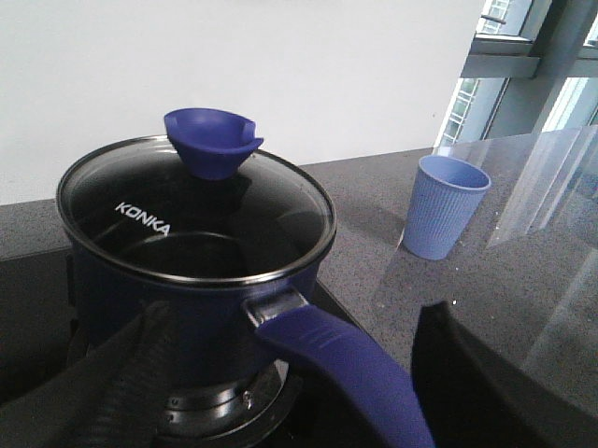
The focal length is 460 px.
Need depth of pixel <92, 315> from the camera. Reply in plain English.
In camera coordinates, pixel <92, 315> has a depth of 25.8 cm.
Do you think pixel <335, 128> or pixel <514, 392> is closer to the camera? Reply in plain English.
Between pixel <335, 128> and pixel <514, 392>, the one closer to the camera is pixel <514, 392>.
how far away is pixel <562, 307> from the camera in this shot
Reply in plain English.
Looking through the camera, pixel <562, 307> is about 50.8 cm away.
How far from the camera would you say pixel <532, 370> is? Reply in plain English.
Pixel <532, 370> appears at a camera distance of 41.9 cm.
